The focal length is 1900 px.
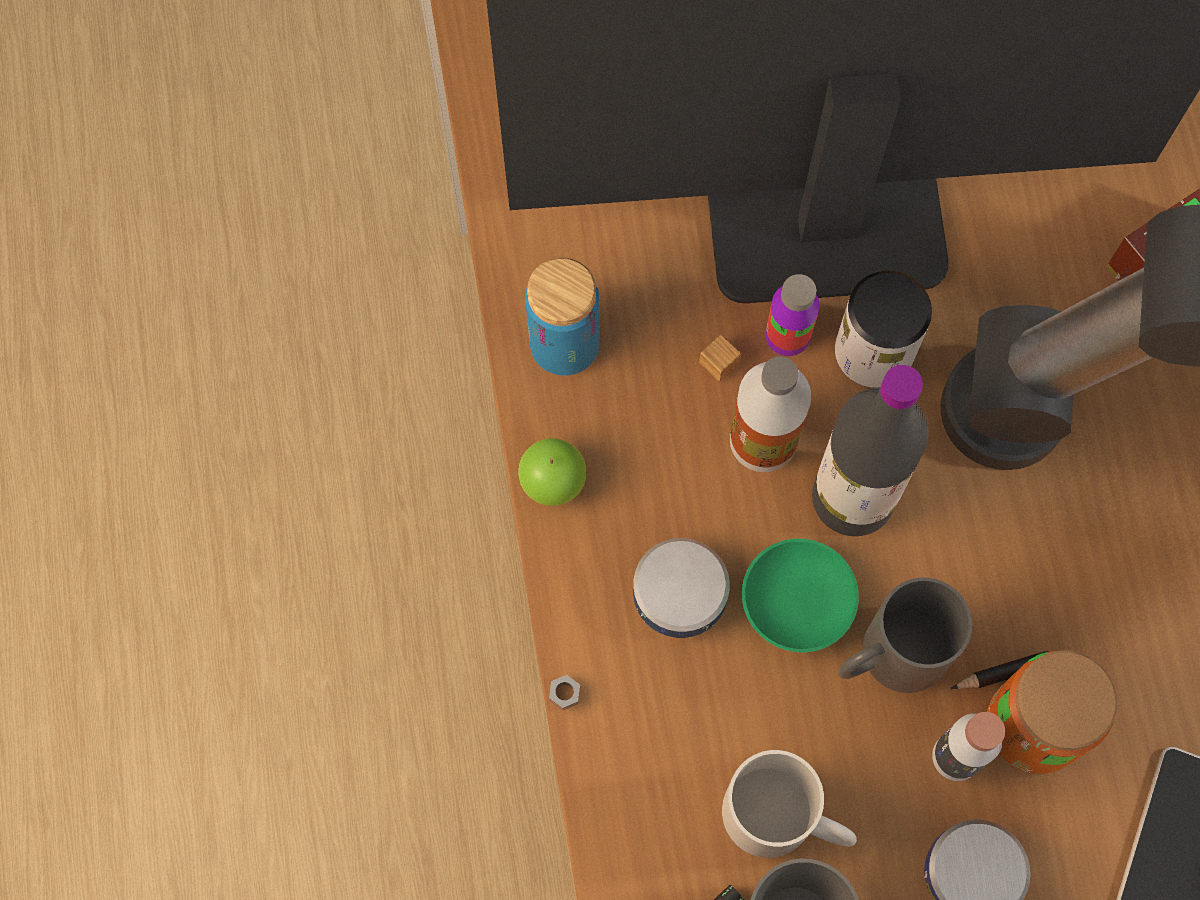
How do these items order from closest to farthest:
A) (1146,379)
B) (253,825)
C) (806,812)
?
(806,812) → (1146,379) → (253,825)

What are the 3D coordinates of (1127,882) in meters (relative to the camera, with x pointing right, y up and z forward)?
(0.449, -0.368, 1.615)

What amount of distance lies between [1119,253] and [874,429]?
40.4 cm

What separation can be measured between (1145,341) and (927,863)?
486 mm

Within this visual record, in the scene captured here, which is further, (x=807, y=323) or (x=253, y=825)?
(x=253, y=825)

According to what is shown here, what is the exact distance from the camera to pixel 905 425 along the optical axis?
4.926 feet

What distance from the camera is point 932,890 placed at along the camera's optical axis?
5.243 feet

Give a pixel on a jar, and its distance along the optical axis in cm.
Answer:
(1054, 711), 154.3 cm

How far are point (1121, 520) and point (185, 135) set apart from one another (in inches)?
57.21

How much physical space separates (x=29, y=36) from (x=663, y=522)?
1418 mm

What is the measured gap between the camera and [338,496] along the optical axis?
8.016ft

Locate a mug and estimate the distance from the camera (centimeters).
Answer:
[778, 806], 163.9 centimeters

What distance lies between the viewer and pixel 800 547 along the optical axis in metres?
1.698

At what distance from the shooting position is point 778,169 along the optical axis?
5.593 feet

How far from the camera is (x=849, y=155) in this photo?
1630 mm

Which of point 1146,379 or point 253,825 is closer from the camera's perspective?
point 1146,379

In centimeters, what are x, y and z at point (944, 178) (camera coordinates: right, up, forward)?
(33.2, 26.2, 182.9)

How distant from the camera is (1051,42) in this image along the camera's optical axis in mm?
1525

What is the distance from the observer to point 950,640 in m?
1.663
